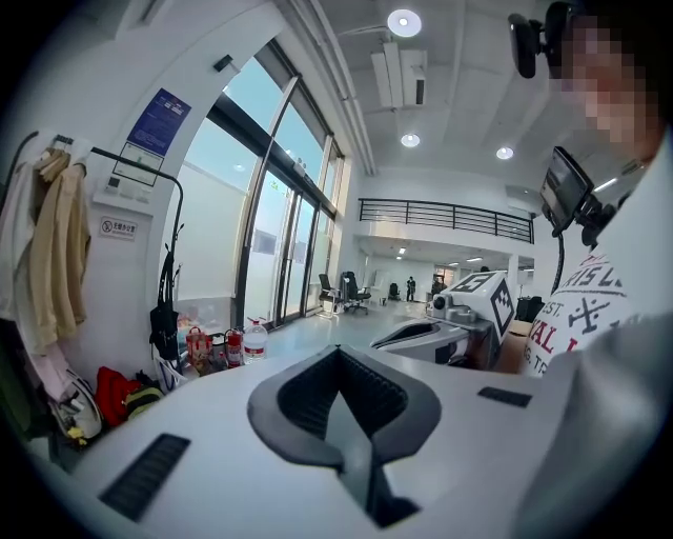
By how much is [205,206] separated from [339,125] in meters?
1.437

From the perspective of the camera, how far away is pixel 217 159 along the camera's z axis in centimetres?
67.4

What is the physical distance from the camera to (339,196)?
1987 mm

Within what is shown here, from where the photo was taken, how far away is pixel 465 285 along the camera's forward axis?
0.175 metres

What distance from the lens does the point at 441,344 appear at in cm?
12.5

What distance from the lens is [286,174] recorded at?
1.136 m

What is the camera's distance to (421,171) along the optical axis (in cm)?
223.8

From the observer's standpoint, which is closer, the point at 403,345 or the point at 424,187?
the point at 403,345

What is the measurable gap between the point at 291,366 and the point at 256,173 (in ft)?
3.971

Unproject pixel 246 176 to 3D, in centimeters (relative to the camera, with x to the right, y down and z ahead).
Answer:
(-59.9, -60.8, 88.4)

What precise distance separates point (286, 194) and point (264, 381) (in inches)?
57.09

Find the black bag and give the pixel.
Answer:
(162, 324)

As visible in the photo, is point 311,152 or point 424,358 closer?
point 424,358

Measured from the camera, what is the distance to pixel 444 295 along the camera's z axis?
0.183m

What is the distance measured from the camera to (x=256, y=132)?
75.3cm

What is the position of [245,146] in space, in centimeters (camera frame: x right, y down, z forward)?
(-58.1, -77.0, 78.1)

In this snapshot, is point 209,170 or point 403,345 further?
point 209,170

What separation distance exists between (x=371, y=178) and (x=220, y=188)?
2.333 m
